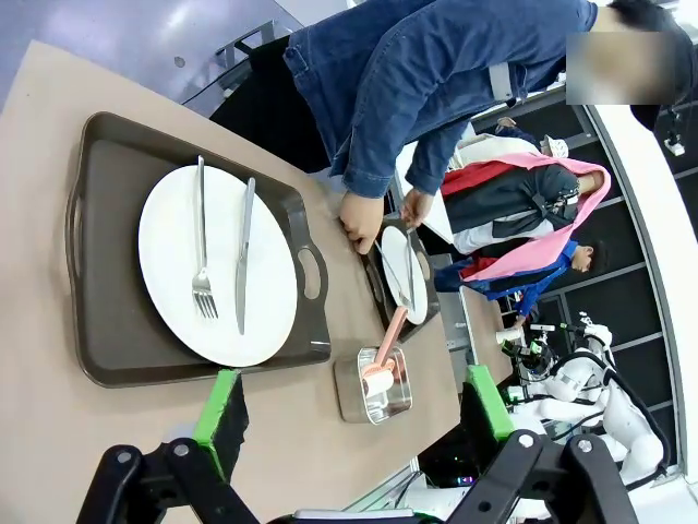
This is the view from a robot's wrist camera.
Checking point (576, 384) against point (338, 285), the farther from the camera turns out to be point (576, 384).
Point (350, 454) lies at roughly 23.6 inches from the camera.
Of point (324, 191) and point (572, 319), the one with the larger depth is point (572, 319).
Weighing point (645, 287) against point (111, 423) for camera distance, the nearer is point (111, 423).
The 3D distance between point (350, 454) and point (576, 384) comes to 32.5 inches.
